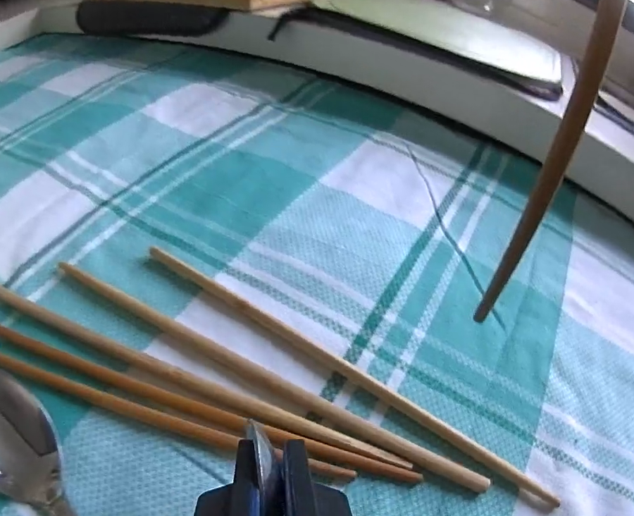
Relative to the camera, the spot at pixel (617, 147) sits at a depth of 0.31 meters.
The photo places the spot at pixel (508, 479) at a depth of 0.16 meters.
Measured from the camera, the spot at pixel (441, 463) is 0.16 meters away.
The actual distance between the spot at pixel (508, 479) and the spot at pixel (377, 421) is close to 0.07 meters.
The spot at pixel (110, 17) sits 0.48 meters from the camera.
When the spot at pixel (467, 253) and the spot at pixel (230, 432) are compared by camera distance, the farther is the spot at pixel (467, 253).
